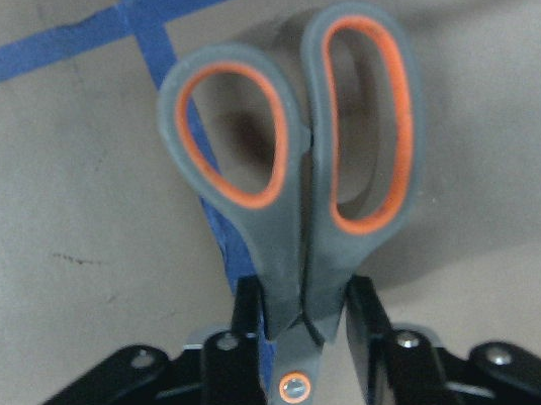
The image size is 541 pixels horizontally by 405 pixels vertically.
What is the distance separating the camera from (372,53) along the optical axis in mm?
150

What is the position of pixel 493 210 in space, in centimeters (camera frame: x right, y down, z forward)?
(8.2, 0.3, 17.3)

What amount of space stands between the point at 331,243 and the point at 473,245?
68 mm

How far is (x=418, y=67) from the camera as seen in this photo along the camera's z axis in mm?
147

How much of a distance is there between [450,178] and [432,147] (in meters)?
0.013

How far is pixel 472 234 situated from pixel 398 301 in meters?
0.037

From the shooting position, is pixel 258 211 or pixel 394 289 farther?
pixel 394 289

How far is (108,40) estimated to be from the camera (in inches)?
6.01

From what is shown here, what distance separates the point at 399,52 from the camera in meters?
0.143

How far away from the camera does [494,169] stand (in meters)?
0.169

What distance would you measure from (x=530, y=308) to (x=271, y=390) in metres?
0.106

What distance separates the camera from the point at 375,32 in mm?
140

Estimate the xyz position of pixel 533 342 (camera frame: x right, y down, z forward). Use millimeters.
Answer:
(103, 55, 187)

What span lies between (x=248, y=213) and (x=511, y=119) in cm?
10.0

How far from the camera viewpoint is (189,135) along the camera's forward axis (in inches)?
5.45

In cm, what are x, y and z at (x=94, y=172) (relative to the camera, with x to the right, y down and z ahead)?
(-6.1, -1.0, 16.3)

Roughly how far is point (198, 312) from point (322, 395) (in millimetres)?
60

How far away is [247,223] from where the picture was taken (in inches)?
5.45

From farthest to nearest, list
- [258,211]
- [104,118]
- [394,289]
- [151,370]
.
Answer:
1. [394,289]
2. [104,118]
3. [258,211]
4. [151,370]

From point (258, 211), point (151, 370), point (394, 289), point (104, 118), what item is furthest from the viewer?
point (394, 289)

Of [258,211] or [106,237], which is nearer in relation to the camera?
[258,211]

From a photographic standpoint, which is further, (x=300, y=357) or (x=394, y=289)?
(x=394, y=289)

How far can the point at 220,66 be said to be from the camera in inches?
5.29
